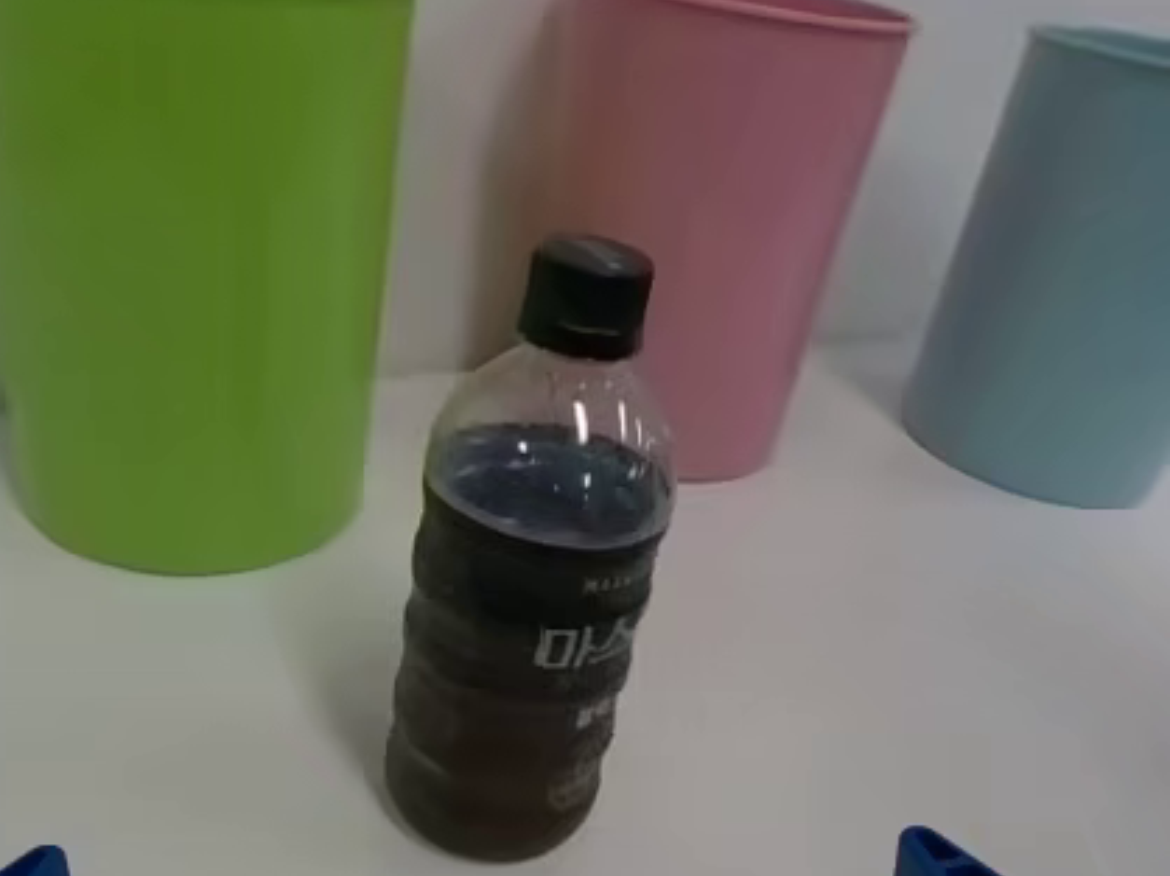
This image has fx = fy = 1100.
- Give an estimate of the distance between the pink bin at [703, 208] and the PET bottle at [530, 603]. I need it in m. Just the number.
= 0.277
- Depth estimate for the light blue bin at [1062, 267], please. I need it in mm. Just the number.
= 556
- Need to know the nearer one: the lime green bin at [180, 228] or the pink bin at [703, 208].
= lime green bin
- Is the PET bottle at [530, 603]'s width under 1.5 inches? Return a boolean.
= false
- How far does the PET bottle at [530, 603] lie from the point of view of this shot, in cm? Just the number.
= 28.3
